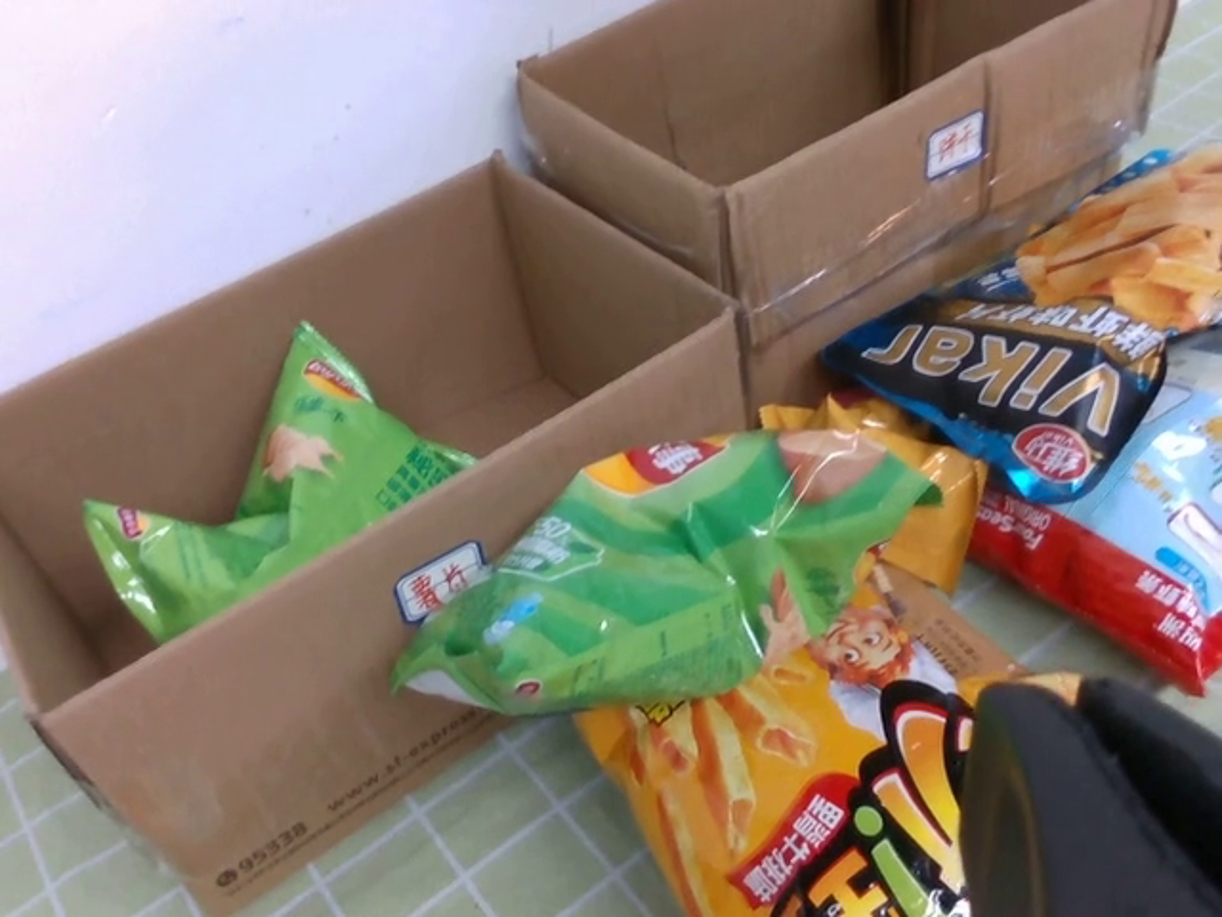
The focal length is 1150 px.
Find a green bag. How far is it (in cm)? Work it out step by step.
Pixel: (684, 564)
Endpoints: (649, 450), (681, 698)
Apparent size = sqrt((681 - 649)^2 + (698 - 450)^2) = 250 px
Real size: about 9.2 cm
Distance from the camera = focal length * real size / apparent size = 1150 * 9.2 / 250 = 42.3 cm
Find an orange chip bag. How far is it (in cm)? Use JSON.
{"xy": [930, 543], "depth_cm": 53.1}
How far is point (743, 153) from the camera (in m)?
0.715
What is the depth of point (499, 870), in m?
0.487
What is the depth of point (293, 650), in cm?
42.7
